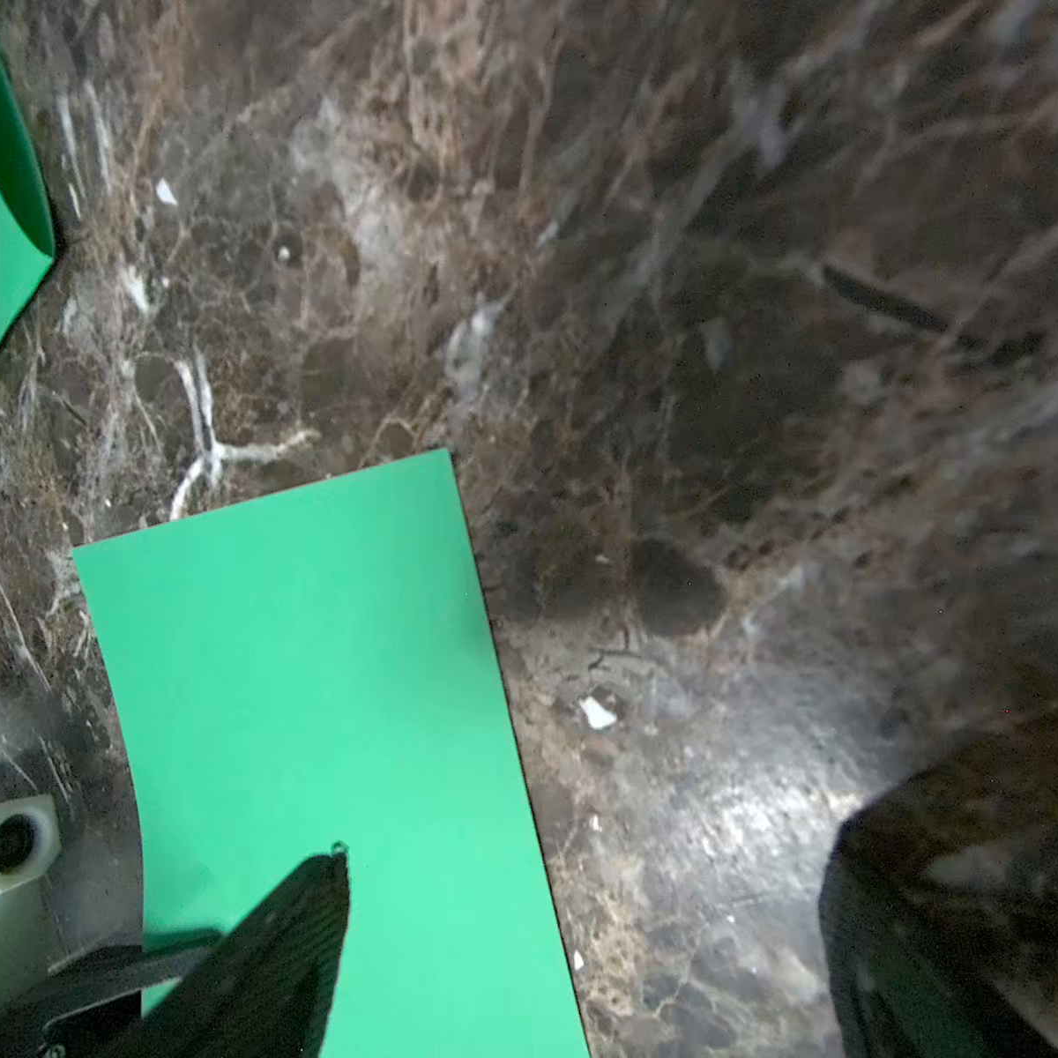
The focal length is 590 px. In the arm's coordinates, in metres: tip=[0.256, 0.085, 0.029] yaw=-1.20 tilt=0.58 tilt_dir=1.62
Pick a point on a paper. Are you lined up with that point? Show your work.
Paper: pixel (308, 687)
Going straight down, the gripper lands at: (645, 795)
Error right in the image ≈ -0.103 m
Error up in the image ≈ -0.008 m, ignoring height (the point only appears above the landing spot because of the viewpoint)
Image right, in the arm's axes = (cos(yaw), sin(yaw)) = (cos(-1.20), sin(-1.20)) = (0.362, -0.932)
Image up, in the arm's axes = (-sin(yaw), cos(yaw)) = (0.932, 0.362)
Move = error right · image right + error up · image up = -0.103 · (0.362, -0.932) + (-0.008) · (0.932, 0.362) = (-0.045, 0.093) m
Target = tip + move = (0.256, 0.085) + (-0.045, 0.093) = (0.211, 0.178) m
Distance to move = √((-0.045)² + 0.093²) = 0.103 m
Lined up (within 0.02 m)? 0.103 ≥ 0.02, so no
